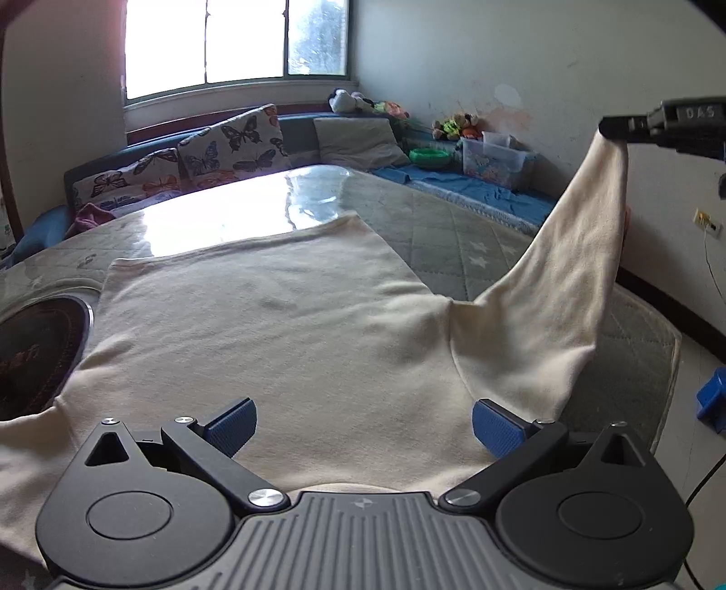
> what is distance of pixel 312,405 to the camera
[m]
0.18 m
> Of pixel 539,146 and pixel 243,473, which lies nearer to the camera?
pixel 243,473
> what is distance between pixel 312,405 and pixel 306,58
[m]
3.21 m
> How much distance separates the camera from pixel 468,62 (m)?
1.73 m
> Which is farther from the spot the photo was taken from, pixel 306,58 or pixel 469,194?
pixel 306,58
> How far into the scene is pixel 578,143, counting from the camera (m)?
1.47 m
